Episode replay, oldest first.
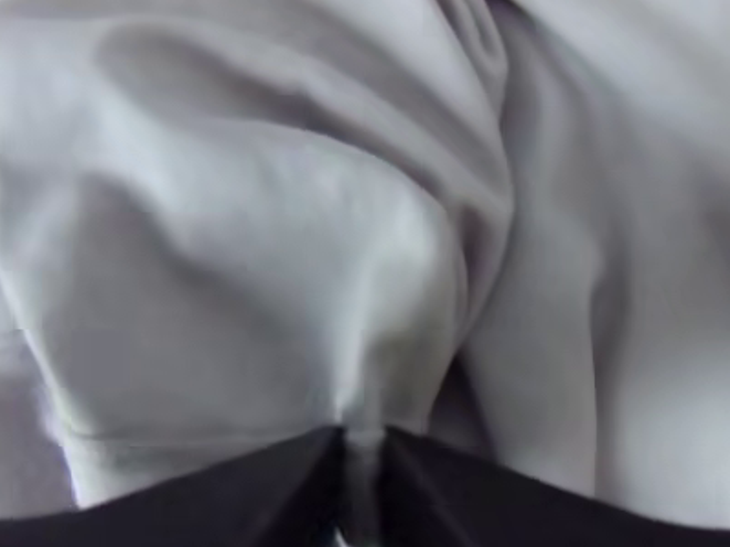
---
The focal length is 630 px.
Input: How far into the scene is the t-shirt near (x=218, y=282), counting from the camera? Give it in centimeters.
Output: 12.1 centimetres
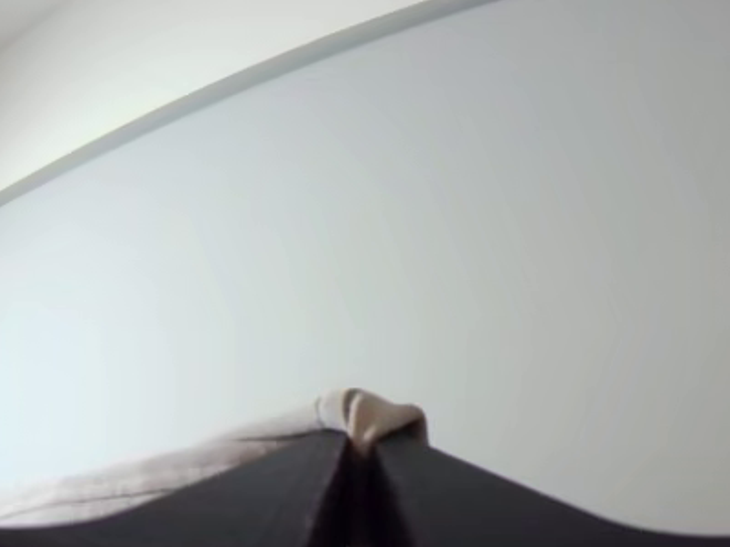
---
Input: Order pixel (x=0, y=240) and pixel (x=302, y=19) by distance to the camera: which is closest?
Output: pixel (x=302, y=19)
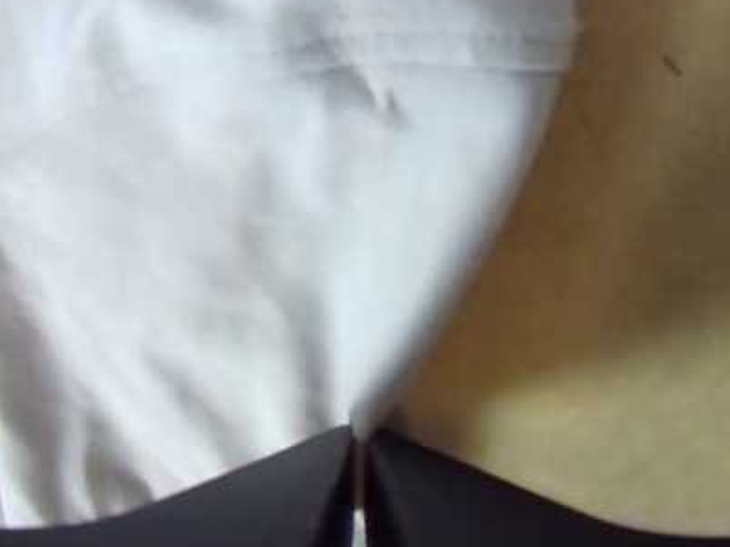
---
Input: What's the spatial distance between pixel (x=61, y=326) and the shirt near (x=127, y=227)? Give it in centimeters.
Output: 3.0 centimetres
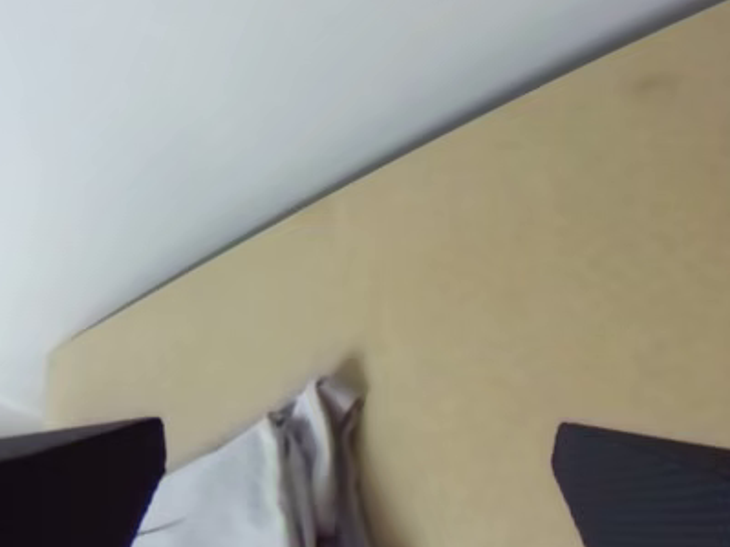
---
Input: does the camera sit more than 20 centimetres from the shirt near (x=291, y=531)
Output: yes
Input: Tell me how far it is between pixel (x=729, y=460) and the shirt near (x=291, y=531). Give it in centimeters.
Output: 43.4 centimetres
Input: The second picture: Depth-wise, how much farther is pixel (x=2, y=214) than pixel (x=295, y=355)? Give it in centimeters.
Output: 29.2 centimetres
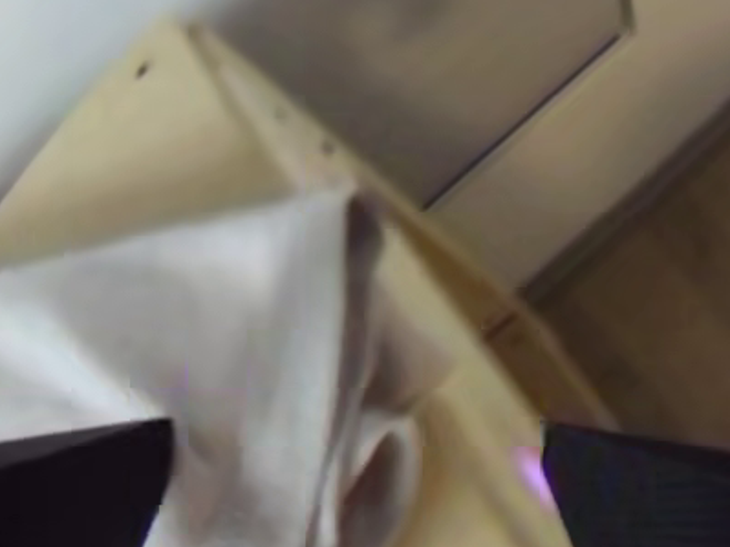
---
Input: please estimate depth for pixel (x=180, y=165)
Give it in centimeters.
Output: 20.4 centimetres
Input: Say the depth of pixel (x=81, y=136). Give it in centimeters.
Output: 23.9 centimetres
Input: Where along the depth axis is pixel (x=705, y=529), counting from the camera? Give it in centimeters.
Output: 6.2 centimetres
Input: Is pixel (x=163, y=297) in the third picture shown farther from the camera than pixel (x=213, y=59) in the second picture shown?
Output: no
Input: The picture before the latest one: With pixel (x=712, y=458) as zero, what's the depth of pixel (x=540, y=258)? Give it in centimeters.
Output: 33.0 centimetres
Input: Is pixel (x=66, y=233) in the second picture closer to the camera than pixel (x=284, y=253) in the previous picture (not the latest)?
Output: no
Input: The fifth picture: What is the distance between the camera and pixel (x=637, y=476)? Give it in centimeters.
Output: 7.9 centimetres
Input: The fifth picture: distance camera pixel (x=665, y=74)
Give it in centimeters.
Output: 58.1 centimetres
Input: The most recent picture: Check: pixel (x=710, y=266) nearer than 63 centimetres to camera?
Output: no
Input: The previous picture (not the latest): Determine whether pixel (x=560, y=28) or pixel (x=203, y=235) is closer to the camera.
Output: pixel (x=560, y=28)
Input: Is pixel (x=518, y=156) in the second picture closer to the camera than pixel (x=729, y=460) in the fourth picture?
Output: no
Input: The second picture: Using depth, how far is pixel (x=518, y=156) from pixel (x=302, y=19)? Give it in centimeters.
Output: 36.6 centimetres
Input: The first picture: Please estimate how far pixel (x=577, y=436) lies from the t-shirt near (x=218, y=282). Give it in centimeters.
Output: 7.8 centimetres
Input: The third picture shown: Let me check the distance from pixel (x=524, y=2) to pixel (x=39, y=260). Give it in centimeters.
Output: 10.1 centimetres
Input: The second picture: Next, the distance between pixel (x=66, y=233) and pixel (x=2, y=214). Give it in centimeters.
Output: 22.0 centimetres
